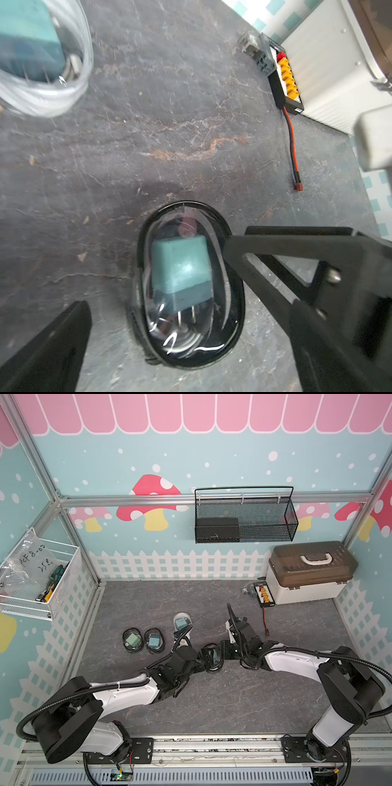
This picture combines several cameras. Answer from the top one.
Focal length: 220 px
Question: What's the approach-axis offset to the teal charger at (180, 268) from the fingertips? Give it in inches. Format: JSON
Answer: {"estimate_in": 2.0}

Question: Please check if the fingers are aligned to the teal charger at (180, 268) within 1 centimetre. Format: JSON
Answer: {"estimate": false}

